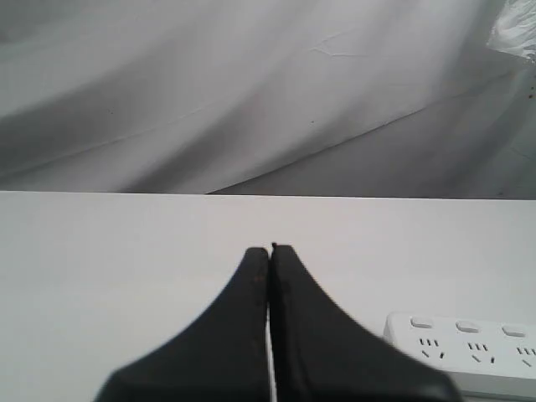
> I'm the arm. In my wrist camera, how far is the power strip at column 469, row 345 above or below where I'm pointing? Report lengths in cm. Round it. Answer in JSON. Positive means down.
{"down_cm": 19}
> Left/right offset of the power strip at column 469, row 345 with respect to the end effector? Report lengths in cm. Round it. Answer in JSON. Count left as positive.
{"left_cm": -17}
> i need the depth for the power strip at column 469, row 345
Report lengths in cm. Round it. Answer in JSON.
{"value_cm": 36}
